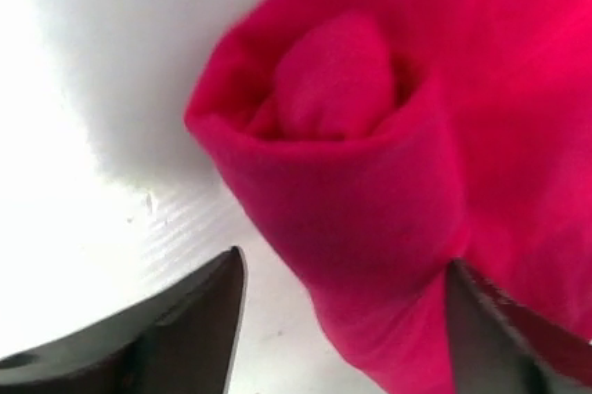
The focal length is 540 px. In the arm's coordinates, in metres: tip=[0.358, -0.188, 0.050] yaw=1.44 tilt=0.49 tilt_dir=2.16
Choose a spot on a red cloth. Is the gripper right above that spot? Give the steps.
Red cloth: pixel (522, 75)
Spot straight below the gripper: (343, 266)
Gap right in the image ≈ 0.072 m
Gap up in the image ≈ 0.037 m
Image right, in the arm's axes = (cos(yaw), sin(yaw)) = (cos(1.44), sin(1.44)) = (0.130, 0.991)
Image up, in the arm's axes = (-sin(yaw), cos(yaw)) = (-0.991, 0.130)
Move = gap right × image right + gap up × image up = 0.072 × (0.130, 0.991) + 0.037 × (-0.991, 0.130) = (-0.027, 0.076) m
Goal = tip + move = (0.358, -0.188) + (-0.027, 0.076) = (0.331, -0.112) m
Length of the move = √((-0.027)² + 0.076²) = 0.081 m
Lined up (within 0.02 m)? 0.081 ≥ 0.02, so no
